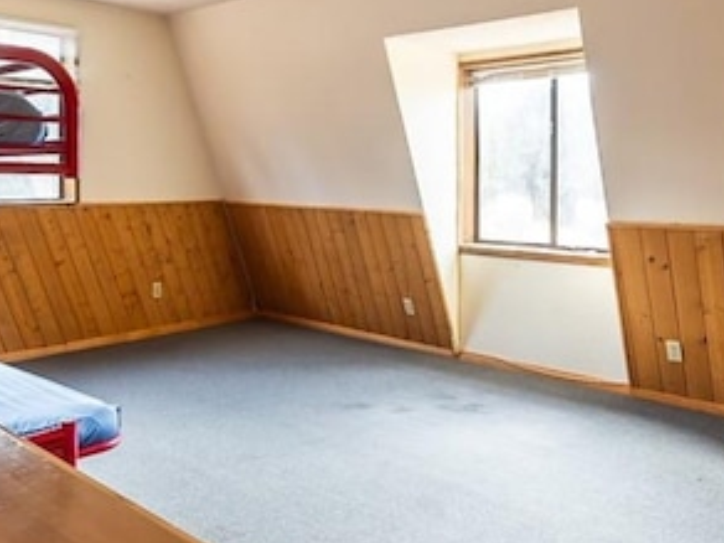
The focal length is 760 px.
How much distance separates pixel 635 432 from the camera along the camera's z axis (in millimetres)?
3486

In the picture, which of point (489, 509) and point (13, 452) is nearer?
point (13, 452)

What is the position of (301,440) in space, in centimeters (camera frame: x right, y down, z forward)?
(-27, 71, 336)

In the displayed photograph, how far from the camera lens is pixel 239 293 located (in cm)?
592

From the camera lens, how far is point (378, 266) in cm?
498

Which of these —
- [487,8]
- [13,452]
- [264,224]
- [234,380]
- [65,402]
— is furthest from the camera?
[264,224]

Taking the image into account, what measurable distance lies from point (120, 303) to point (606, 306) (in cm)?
307

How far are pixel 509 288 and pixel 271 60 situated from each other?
79.3 inches

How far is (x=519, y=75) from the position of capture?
4.37 m

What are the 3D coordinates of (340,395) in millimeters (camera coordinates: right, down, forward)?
(-118, 624, 4006)

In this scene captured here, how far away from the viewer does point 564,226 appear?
14.5 ft

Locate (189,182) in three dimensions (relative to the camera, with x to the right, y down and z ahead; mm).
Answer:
(-1265, -661, 5430)

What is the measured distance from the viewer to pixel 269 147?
5067 mm

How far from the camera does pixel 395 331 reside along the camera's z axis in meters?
5.18

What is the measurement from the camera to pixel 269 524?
2.59 metres

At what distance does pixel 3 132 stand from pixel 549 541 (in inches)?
81.9

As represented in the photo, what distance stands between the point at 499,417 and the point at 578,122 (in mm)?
1713

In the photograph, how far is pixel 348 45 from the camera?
163 inches

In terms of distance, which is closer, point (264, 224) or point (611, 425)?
point (611, 425)

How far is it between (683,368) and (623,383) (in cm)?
39

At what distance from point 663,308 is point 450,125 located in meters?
1.63

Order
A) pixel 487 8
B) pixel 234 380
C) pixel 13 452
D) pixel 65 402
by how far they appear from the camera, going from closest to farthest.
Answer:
pixel 13 452
pixel 65 402
pixel 487 8
pixel 234 380

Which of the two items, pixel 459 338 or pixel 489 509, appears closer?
pixel 489 509
